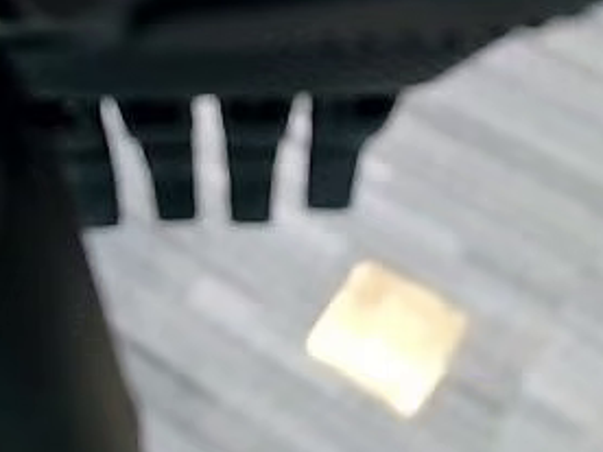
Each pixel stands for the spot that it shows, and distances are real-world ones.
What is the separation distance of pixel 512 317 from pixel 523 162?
171 millimetres

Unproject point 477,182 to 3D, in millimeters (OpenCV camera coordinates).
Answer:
(181, -46, 708)

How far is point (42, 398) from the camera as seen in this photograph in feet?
0.264

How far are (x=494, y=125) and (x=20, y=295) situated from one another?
28.00 inches

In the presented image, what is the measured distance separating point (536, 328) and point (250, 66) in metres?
0.631

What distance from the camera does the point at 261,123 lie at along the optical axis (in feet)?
0.375

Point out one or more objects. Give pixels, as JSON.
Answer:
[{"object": "small tan square", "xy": [385, 337]}]

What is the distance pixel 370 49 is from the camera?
0.217 feet

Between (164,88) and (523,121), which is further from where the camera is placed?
(523,121)

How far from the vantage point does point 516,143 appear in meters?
0.726

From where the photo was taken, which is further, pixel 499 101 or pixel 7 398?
pixel 499 101

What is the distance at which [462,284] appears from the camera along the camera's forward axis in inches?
26.08

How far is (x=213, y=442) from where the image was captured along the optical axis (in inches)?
23.85

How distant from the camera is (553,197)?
2.298ft

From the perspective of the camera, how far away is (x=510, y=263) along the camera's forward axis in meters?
0.673

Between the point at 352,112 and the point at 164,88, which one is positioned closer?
the point at 164,88

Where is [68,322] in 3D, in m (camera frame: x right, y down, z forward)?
(-0.030, 0.013, 0.083)

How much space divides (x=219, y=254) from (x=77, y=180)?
551mm
